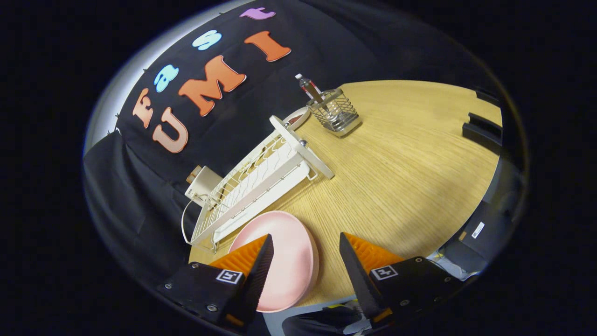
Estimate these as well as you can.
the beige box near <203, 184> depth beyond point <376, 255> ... 19.0in.
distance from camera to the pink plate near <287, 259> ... 7.2in.
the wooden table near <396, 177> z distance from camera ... 7.0in.
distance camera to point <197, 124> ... 27.2in.
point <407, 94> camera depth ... 10.7in.
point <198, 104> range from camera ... 24.6in.
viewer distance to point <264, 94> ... 26.9in.
